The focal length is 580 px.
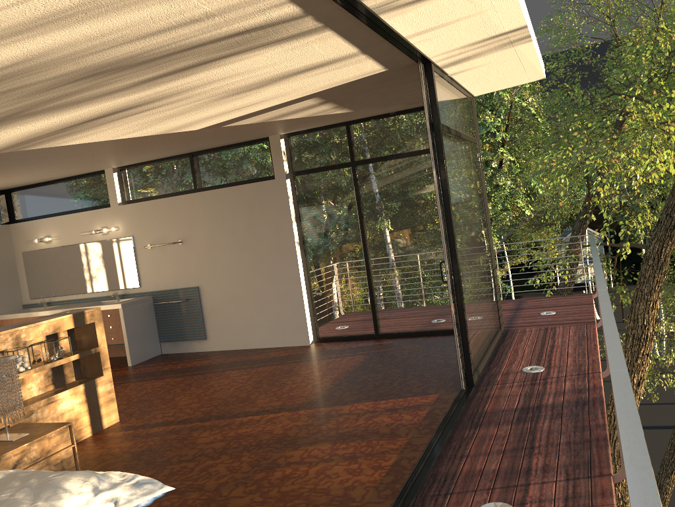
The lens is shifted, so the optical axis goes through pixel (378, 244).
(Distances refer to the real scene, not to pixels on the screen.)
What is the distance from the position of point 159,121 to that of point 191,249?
3.52 m

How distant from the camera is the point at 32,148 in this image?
3.73 m

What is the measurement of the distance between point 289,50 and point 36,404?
3.09 meters

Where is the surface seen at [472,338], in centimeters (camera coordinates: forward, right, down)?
(467, 76, 75)

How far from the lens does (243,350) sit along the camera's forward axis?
7092 mm

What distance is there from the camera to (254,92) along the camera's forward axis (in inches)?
154

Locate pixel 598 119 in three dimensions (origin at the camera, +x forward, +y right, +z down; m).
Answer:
(9.95, 3.77, -2.13)

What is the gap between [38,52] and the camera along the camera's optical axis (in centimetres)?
252

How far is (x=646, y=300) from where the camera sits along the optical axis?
8.18m

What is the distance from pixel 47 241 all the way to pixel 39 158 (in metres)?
4.00

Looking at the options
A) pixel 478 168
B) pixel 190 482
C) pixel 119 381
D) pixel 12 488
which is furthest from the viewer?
pixel 119 381

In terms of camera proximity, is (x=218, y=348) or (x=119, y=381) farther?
(x=218, y=348)

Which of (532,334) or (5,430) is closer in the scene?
(5,430)

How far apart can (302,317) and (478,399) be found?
123 inches

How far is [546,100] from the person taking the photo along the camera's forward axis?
975 cm

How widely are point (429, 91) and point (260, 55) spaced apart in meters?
1.50

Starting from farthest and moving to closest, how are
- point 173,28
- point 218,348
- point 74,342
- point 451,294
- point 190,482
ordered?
point 218,348 > point 74,342 > point 451,294 > point 190,482 > point 173,28

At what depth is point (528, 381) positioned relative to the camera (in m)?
4.40

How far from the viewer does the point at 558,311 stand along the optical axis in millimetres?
6744

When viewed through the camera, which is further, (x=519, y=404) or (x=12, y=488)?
(x=519, y=404)

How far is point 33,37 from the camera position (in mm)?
2383

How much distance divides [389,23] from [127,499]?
2.75m

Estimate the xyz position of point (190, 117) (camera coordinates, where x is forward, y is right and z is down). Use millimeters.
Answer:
(4052, -1303, -886)
